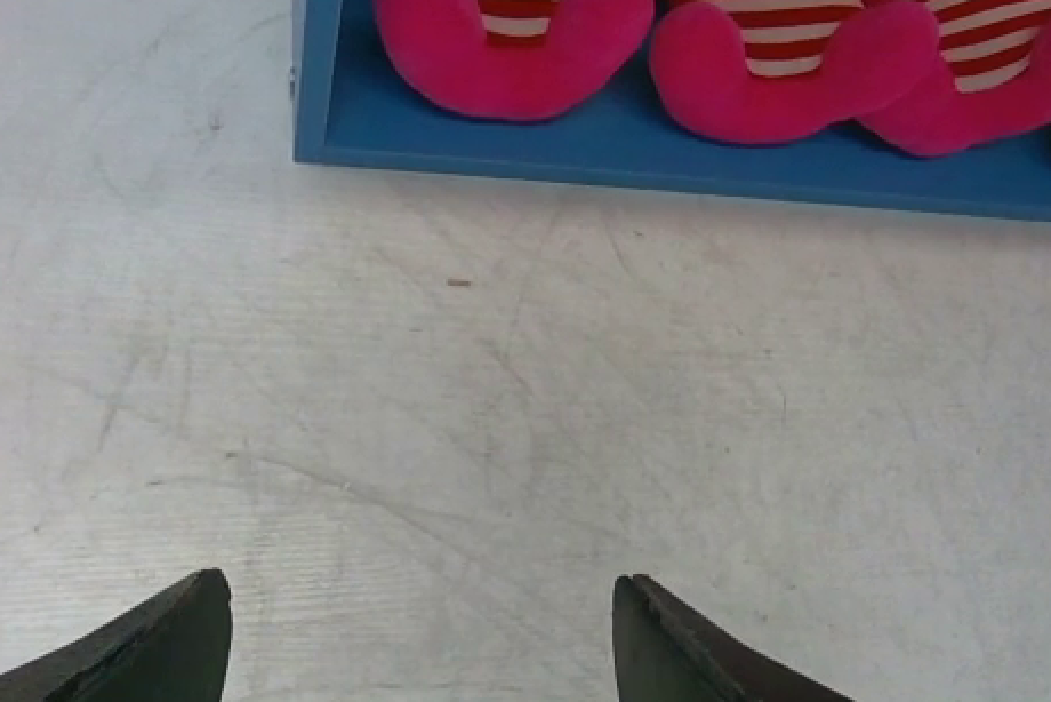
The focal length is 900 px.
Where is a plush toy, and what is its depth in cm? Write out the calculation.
Location: (501, 21)
Opposite edges: (378, 25), (650, 25)
Size in pixels = 650 − 378 = 272 px
Real size ≈ 10.3 cm
Distance from the camera = focal length × real size / size in pixels = 900 × 10.3 / 272 = 34.1 cm
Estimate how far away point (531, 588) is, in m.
0.364
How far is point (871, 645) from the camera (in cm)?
39.0
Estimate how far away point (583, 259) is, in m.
0.404
